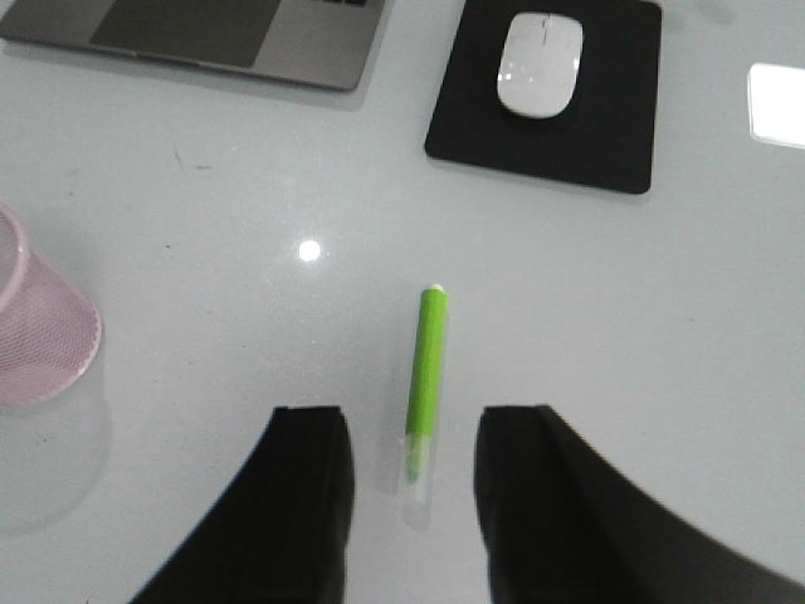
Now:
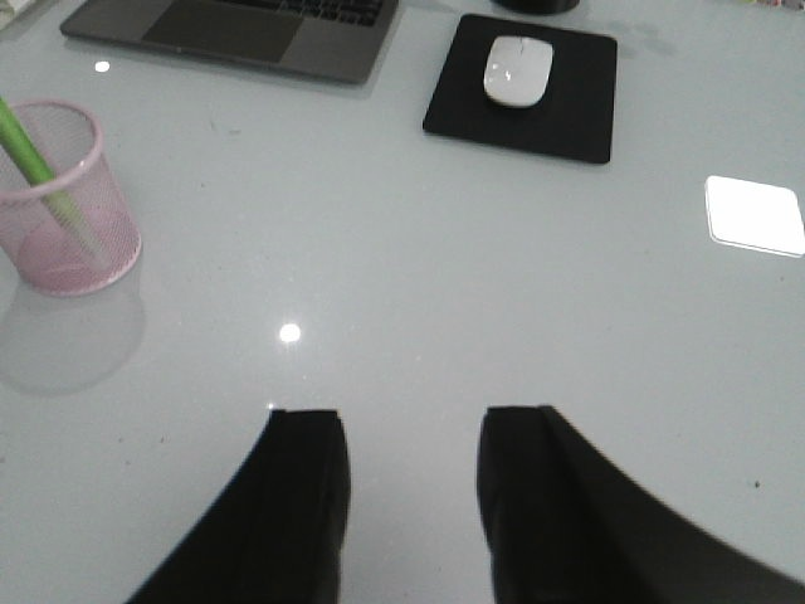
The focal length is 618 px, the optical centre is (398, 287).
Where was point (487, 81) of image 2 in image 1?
[501, 84]
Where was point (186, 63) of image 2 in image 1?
[144, 71]
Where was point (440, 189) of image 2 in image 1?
[446, 237]
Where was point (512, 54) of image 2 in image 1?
[533, 45]
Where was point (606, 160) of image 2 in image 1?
[645, 188]
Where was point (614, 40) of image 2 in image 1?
[658, 8]
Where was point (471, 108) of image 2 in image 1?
[482, 122]
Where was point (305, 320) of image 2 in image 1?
hidden
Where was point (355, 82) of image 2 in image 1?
[343, 89]
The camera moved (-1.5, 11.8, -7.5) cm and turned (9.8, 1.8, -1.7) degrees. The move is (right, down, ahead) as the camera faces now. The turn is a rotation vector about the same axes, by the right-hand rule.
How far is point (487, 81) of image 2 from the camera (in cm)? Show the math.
In image 1: (501, 84)
Lens distortion: small
Without the rotation = (501, 84) rotated by (-9.8, -1.8, 1.7) degrees = (482, 199)
Parallax in y = 199 - 81 = 118 px
Pixels from centre = 199 - 287 = -88 px
Depth = (focal length * move down - pixels from centre * move ahead) / parallax = (618 * 11.8 - (-88) * (-7.5)) / 118 = (7292.4 - 660) / 118 = 6632.4 / 118 = 56.2 cm
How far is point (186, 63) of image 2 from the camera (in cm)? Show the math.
In image 1: (144, 71)
Lens distortion: small
Without the rotation = (144, 71) rotated by (-9.8, -1.8, 1.7) degrees = (138, 175)
Parallax in y = 175 - 63 = 112 px
Pixels from centre = 175 - 287 = -112 px
Depth = (focal length * move down - pixels from centre * move ahead) / parallax = (618 * 11.8 - (-112) * (-7.5)) / 112 = (7292.4 - 840) / 112 = 6452.4 / 112 = 57.6 cm
